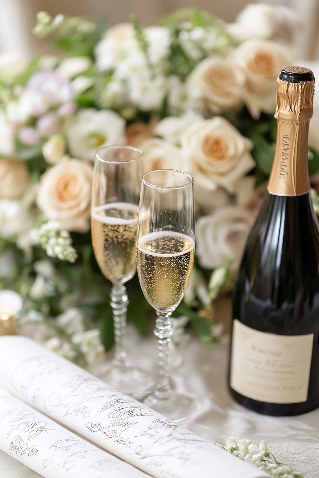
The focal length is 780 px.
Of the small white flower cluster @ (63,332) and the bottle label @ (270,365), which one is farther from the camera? The small white flower cluster.
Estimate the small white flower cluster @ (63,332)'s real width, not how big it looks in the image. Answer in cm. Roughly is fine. 5cm.
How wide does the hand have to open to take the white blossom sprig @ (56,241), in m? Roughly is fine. 0.03m.
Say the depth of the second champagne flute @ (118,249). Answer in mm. 673mm.
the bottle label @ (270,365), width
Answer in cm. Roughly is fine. 7cm.
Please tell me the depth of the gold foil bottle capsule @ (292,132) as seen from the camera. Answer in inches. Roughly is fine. 24in.
